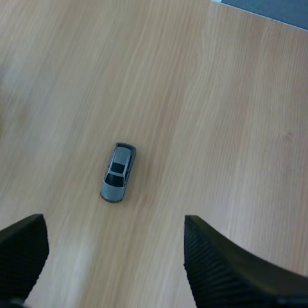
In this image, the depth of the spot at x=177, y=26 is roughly 34.3 cm.
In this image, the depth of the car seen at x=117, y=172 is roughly 26.9 cm.
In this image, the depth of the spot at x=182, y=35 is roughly 34.0 cm.
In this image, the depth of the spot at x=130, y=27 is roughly 33.3 cm.
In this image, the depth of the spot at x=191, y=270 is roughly 10.2 cm.
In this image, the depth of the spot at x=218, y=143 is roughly 31.4 cm.
